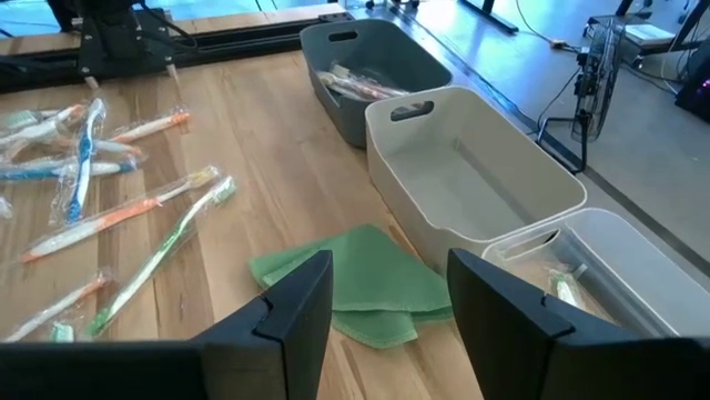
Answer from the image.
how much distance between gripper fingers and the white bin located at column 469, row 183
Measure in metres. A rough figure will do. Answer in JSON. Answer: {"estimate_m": 0.33}
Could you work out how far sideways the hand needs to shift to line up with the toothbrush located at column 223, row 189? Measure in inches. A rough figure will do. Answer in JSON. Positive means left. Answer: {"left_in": 6}
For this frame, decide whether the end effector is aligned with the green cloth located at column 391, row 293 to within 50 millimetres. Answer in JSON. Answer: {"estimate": false}
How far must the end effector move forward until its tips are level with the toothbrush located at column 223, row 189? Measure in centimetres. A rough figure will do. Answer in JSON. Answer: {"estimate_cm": 26}
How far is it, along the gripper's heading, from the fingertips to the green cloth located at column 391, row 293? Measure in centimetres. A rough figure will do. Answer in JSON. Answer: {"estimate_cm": 15}
